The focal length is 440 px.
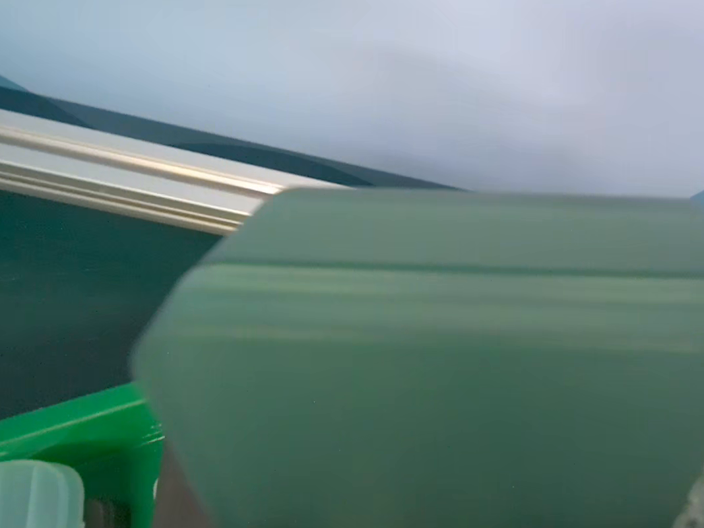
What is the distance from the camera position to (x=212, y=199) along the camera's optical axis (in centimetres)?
30.3

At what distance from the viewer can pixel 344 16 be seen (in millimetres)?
214

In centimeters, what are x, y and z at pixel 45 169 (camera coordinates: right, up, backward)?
(-17.6, 5.3, -31.6)

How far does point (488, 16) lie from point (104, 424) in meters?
0.265

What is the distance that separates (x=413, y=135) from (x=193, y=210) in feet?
0.488

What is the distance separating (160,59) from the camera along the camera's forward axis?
275 mm

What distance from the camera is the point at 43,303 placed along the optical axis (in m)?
0.341

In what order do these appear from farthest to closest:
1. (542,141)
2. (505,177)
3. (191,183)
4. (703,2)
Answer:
(191,183) → (505,177) → (542,141) → (703,2)

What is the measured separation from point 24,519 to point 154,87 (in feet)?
0.698

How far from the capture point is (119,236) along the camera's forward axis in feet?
1.192

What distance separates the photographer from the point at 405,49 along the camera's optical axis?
0.216 metres

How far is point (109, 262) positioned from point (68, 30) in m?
0.139

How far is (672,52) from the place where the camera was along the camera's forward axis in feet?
0.559

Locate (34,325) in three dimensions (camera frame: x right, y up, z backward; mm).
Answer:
(-192, -36, -335)

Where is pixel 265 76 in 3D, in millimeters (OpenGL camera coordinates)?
(-44, 96, -260)

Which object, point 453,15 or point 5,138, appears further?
point 5,138

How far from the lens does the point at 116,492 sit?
0.270 m

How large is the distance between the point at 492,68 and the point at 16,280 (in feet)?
1.079

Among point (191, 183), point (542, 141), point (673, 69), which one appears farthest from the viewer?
point (191, 183)

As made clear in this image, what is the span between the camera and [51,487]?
244mm

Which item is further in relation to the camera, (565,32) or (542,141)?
(542,141)

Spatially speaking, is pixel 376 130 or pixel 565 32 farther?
pixel 376 130

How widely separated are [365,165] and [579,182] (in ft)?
0.434
